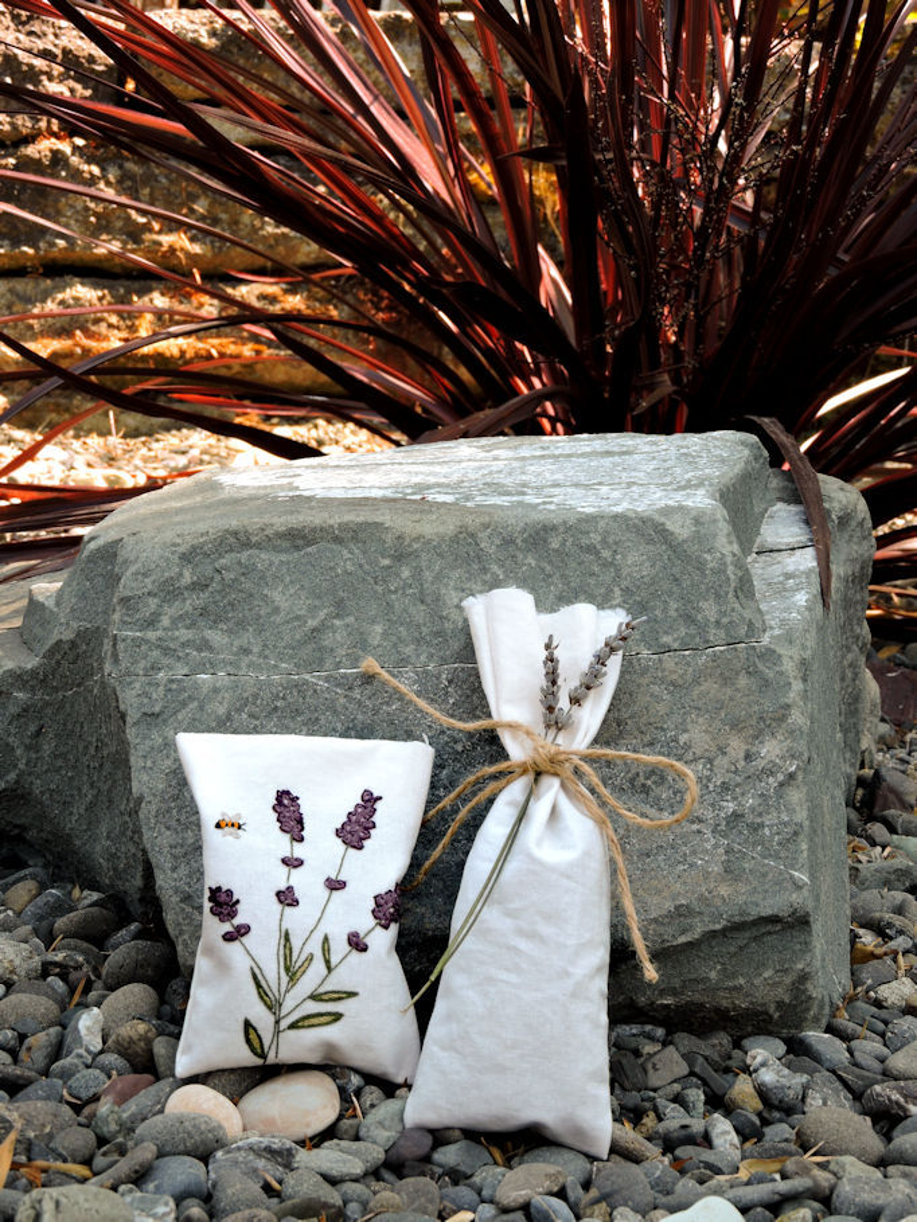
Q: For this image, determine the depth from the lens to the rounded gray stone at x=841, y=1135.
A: about 68.5 cm
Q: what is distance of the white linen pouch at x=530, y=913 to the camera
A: about 67.7 cm
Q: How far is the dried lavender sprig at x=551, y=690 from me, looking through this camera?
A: about 69.2 cm
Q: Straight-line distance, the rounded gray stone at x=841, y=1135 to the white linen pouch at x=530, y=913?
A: about 14.1 cm
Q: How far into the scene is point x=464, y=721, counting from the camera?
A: about 73.7 cm
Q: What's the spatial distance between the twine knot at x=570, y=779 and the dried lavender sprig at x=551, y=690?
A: about 3.4 cm
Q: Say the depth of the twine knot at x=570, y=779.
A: about 69.3 cm
